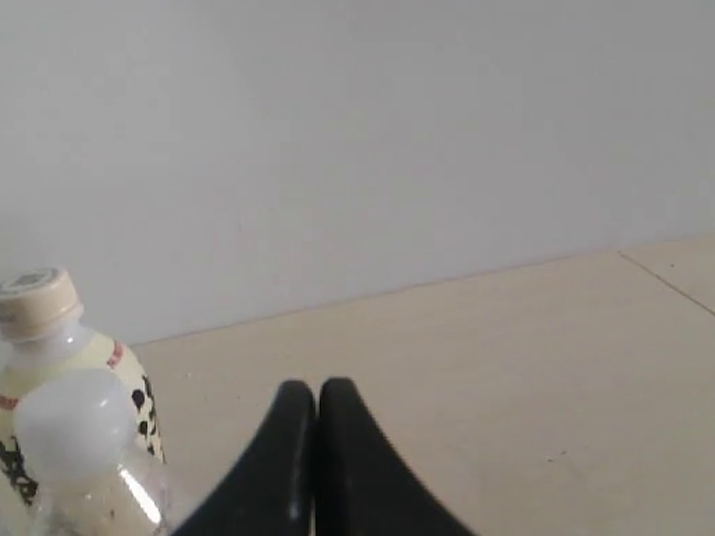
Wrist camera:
Q1. Robot, how far forward along the gripper's pointing direction is the milk-tea bottle at pixel 55,358 from your fingertips? A rough figure will do.
A1. For the fingertips to be even with the milk-tea bottle at pixel 55,358, the arm must advance 129 millimetres.

Q2. From the jaws, how far left or right is the milk-tea bottle at pixel 55,358? A rough figure will do.
A2. The side offset from the fingertips to the milk-tea bottle at pixel 55,358 works out to 99 millimetres left.

